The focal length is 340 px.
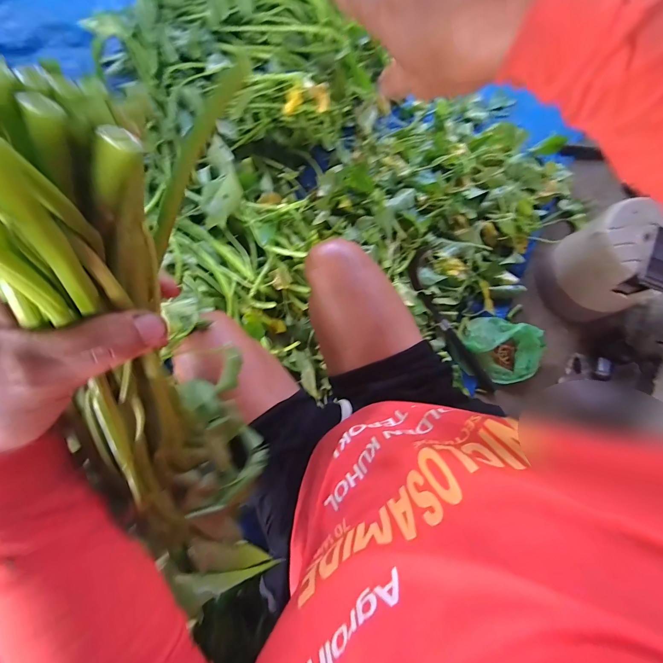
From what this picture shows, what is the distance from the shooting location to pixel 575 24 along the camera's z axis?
17.6 centimetres

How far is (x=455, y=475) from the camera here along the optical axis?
10.26 inches

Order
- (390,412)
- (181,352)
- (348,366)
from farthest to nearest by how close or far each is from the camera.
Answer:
1. (348,366)
2. (181,352)
3. (390,412)

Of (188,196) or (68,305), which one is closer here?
(68,305)

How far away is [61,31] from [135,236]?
5.438 ft

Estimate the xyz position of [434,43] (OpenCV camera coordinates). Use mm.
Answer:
(64, -180, 211)

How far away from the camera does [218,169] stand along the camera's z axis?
0.911m

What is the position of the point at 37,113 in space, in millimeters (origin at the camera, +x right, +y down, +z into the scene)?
(-110, -82, 126)

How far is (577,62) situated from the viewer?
18.4 cm

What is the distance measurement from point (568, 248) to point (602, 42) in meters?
0.859

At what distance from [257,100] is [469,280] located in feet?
2.450

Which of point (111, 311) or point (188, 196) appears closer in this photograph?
point (111, 311)

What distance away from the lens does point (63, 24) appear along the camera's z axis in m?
1.198

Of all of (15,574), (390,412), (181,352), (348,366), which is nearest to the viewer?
(15,574)

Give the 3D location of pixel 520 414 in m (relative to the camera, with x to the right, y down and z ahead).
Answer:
(0.521, 0.228, 0.925)

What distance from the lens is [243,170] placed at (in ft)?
3.162

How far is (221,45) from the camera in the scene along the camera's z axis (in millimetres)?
891

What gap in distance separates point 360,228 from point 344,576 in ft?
2.591

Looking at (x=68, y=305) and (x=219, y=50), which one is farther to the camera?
(x=219, y=50)

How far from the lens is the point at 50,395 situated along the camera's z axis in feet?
0.587

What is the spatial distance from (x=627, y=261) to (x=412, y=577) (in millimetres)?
910

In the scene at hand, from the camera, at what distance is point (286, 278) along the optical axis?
0.818 metres

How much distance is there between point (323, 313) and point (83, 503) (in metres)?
0.388
